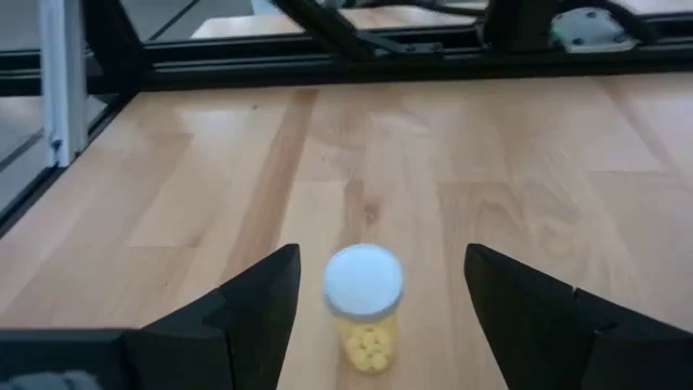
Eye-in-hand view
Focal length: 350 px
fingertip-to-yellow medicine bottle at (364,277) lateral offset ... 0.5 cm left
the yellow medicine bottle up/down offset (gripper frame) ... 0.8 cm down
